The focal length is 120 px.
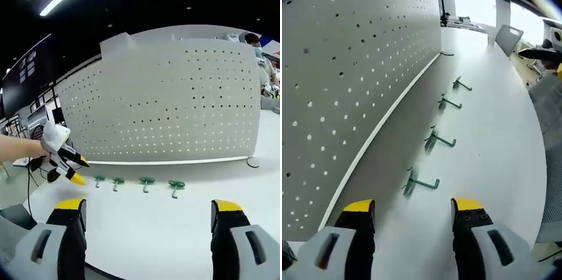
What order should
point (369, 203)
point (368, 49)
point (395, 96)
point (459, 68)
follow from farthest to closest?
point (459, 68) > point (395, 96) > point (368, 49) > point (369, 203)

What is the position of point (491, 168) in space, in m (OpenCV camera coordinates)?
(0.108, 0.044, 0.167)

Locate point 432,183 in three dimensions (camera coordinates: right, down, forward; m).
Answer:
(0.015, 0.060, 0.163)

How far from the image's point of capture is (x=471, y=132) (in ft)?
0.669

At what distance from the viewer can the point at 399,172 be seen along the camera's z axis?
0.175 meters

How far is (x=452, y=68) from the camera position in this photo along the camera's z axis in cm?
33.7

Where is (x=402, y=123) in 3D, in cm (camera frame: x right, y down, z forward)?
(-3.6, -3.1, 22.4)

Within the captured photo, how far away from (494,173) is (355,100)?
229mm

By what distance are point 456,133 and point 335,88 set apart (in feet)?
0.627

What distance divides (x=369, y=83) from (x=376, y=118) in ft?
0.215

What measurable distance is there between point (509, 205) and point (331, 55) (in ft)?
0.992

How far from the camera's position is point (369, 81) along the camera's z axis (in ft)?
0.515

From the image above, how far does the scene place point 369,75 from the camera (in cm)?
15.2

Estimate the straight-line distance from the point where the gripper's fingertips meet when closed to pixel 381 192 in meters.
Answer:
0.061

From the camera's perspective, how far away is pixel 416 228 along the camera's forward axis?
13.0cm

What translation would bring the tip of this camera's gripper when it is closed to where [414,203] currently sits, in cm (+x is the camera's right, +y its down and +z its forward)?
(0.4, 3.2, 2.6)

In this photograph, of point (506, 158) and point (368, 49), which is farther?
point (506, 158)

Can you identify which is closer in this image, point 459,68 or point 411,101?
point 411,101

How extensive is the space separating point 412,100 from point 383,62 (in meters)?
0.109

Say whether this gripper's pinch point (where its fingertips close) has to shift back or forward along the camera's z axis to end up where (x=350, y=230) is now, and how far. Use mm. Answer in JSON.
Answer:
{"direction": "back", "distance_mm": 73}

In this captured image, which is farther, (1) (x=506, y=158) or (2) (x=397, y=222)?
(1) (x=506, y=158)

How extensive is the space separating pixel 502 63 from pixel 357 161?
660 mm

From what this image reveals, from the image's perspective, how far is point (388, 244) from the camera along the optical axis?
11.7 centimetres

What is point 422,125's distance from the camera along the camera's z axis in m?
0.218

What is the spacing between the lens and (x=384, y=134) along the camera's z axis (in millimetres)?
212

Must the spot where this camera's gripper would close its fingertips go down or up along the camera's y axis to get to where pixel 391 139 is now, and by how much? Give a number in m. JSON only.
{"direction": "up", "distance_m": 0.055}

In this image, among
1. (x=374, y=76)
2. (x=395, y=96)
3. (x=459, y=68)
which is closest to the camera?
(x=374, y=76)
